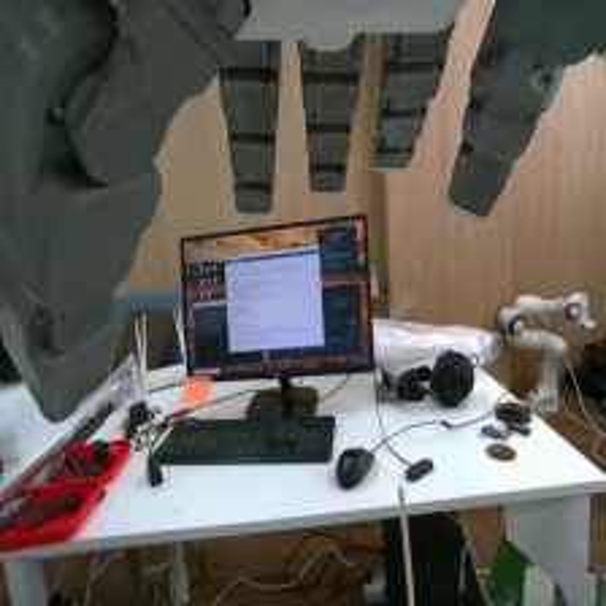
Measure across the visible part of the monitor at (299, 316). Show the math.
Physical span ≈ 51.8 cm
Edges: (184, 323), (368, 312)
Apparent span = √((368 − 184)² + (323 − 312)²) = 184 px
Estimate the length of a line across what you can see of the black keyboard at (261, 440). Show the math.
Physical span ≈ 42.1 cm
Edges: (163, 443), (331, 439)
Apparent span = √((331 − 163)² + (443 − 439)²) = 168 px
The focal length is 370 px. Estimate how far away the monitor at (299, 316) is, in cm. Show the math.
Depth = focal length × physical span ÷ apparent span = 370 × 51.8 ÷ 184 = 104.2 cm
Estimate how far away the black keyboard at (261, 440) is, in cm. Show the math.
Depth = focal length × physical span ÷ apparent span = 370 × 42.1 ÷ 168 = 92.7 cm
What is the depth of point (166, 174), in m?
2.60
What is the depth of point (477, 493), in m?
0.68
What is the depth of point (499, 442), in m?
0.81
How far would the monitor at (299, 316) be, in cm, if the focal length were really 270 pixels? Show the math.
Depth = focal length × physical span ÷ apparent span = 270 × 51.8 ÷ 184 = 76.0 cm
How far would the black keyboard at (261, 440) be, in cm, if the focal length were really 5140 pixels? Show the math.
Depth = focal length × physical span ÷ apparent span = 5140 × 42.1 ÷ 168 = 1288.1 cm
